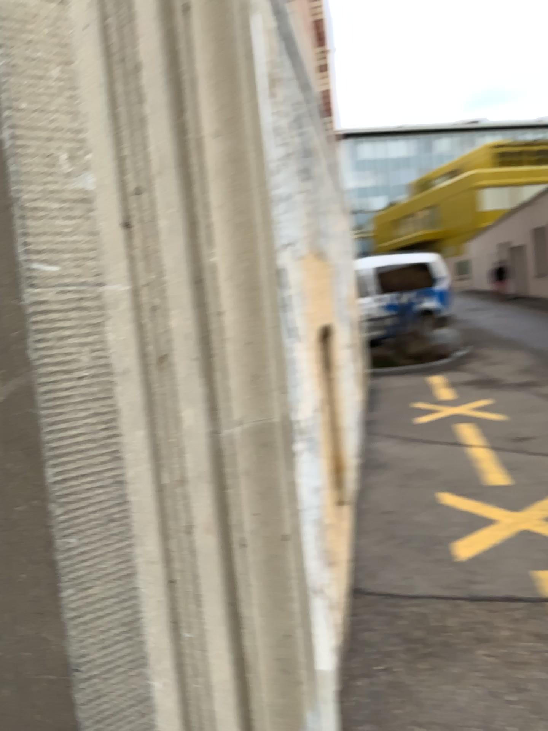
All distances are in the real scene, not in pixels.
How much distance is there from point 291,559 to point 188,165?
35 centimetres

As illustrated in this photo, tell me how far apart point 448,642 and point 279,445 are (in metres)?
2.23

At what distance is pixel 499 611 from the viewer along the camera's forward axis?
258 centimetres

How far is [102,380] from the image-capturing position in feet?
1.24

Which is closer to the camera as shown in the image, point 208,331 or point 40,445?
point 40,445

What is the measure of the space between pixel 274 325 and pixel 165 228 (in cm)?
13

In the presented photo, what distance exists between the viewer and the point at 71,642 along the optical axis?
358mm

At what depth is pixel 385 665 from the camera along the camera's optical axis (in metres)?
2.27

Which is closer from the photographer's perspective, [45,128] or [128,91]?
[45,128]

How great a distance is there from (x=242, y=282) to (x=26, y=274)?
216mm

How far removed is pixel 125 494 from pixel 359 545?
3.11 m

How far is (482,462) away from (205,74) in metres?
4.48

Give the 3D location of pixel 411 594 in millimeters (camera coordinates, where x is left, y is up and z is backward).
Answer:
(-626, -1069, -2770)

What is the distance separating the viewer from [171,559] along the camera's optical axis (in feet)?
1.40

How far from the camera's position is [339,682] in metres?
2.16

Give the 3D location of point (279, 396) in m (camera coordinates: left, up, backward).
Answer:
(-0.01, -0.03, -0.54)

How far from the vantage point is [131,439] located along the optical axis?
388 millimetres

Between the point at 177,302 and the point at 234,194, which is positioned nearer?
the point at 177,302

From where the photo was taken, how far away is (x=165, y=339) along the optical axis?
0.43 meters

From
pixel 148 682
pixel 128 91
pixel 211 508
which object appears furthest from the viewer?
pixel 211 508

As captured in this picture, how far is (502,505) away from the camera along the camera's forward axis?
370 centimetres

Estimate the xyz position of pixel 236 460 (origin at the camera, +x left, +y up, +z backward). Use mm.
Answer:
(30, -87, -519)

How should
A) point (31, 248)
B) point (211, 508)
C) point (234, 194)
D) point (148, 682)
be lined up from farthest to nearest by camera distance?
point (234, 194) > point (211, 508) > point (148, 682) > point (31, 248)
